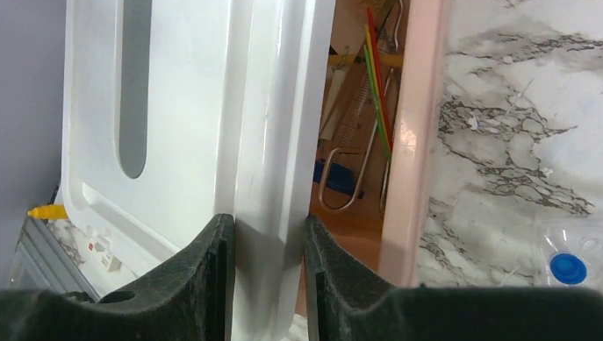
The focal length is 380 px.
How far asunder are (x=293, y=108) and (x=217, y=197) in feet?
0.16

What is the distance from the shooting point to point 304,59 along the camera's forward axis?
4.97 inches

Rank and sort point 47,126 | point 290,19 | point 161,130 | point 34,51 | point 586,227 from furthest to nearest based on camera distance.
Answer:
point 47,126, point 34,51, point 586,227, point 161,130, point 290,19

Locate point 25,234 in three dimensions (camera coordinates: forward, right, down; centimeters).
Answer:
(60.2, -45.8, 10.6)

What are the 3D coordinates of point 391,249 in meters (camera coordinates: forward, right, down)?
(0.147, 0.034, 0.030)

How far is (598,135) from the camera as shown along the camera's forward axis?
0.24m

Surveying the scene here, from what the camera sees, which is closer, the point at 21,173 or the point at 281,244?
the point at 281,244

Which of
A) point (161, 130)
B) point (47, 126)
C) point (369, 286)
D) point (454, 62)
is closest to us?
point (369, 286)

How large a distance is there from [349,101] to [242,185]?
0.17 m

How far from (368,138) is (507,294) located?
0.25 metres

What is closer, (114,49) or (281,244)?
(281,244)

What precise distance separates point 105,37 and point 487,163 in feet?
0.84

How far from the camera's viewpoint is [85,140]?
0.23m

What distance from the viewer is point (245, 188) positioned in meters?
0.14

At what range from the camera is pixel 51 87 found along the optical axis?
1.719 ft

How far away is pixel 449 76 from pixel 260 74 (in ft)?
0.64

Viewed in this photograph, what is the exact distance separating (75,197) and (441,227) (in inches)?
9.96

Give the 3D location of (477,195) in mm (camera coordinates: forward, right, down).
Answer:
(270, 122, 17)

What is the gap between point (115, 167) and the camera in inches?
8.48

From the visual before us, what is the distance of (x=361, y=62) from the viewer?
27.9 centimetres

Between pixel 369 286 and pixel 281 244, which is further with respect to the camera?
pixel 281 244

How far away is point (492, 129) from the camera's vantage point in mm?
267

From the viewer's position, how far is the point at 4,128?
1.656 ft
